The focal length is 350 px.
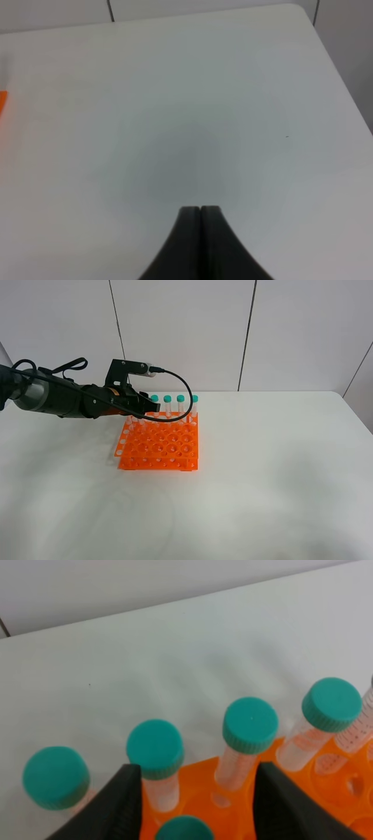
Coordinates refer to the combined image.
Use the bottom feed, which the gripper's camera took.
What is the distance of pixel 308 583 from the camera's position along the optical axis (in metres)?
0.343

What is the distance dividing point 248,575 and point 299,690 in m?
0.130

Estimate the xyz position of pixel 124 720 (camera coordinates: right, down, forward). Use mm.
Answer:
(-46, 14, 257)

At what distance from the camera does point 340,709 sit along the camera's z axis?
0.426 ft

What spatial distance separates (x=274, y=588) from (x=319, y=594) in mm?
42

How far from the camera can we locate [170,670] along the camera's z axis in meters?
0.282

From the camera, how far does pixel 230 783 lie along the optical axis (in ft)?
0.555

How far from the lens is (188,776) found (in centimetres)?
17.7

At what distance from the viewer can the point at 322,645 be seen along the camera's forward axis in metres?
0.303

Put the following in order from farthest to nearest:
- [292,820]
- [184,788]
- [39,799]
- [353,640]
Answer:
1. [353,640]
2. [184,788]
3. [39,799]
4. [292,820]

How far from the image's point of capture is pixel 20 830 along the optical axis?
21.5cm

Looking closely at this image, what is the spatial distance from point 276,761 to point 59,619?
224 mm

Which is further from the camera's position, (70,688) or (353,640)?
(353,640)

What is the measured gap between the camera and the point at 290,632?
0.309 meters

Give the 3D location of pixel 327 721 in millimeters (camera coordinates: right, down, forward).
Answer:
(51, 7, 131)

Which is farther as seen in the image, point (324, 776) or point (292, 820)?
point (324, 776)

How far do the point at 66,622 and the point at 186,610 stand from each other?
0.106m
